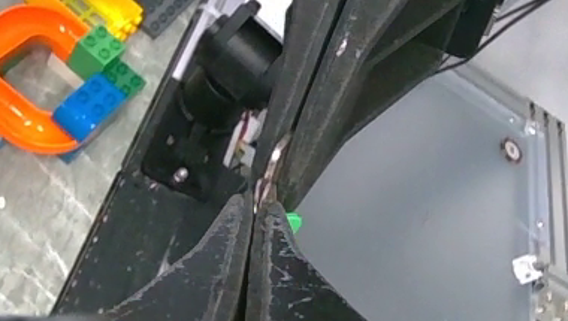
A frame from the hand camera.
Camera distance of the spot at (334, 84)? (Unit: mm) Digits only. 151
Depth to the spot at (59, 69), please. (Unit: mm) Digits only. 581
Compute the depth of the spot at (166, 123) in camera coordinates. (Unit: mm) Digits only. 617
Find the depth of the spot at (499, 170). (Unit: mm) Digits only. 878
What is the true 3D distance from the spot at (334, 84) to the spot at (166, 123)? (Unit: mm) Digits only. 482
